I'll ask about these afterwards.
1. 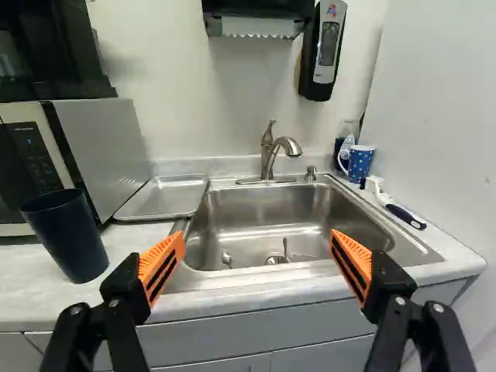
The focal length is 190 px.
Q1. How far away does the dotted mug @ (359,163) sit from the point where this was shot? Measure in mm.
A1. 723

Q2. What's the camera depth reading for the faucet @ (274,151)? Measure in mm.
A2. 676

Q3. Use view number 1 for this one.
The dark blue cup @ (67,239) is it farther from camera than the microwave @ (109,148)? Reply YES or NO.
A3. NO

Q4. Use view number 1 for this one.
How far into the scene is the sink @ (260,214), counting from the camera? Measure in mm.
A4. 793

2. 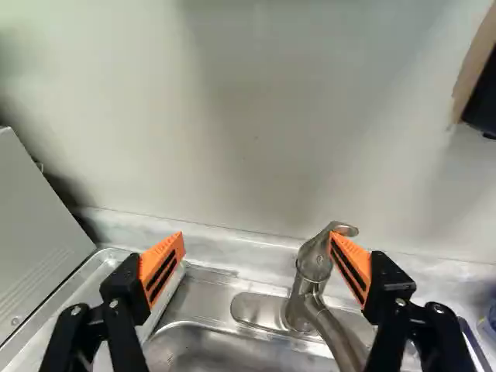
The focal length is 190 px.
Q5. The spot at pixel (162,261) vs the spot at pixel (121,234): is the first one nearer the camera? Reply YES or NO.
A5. YES

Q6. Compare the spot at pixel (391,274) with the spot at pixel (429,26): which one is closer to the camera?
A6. spot at pixel (391,274)

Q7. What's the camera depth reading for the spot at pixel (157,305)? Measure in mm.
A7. 358

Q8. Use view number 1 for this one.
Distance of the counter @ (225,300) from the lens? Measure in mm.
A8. 332

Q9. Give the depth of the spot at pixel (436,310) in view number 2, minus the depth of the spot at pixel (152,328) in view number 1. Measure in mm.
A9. -232

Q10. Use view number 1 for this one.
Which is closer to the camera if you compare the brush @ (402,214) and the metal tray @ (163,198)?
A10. brush

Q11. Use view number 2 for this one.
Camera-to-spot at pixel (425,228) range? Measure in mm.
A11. 308

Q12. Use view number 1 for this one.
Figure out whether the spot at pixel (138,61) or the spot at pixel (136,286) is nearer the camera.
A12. spot at pixel (136,286)

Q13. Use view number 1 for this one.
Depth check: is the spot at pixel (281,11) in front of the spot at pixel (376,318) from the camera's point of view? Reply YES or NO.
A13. NO

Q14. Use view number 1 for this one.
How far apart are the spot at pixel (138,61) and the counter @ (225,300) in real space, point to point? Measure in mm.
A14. 818

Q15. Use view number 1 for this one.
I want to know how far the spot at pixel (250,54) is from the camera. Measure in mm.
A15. 683

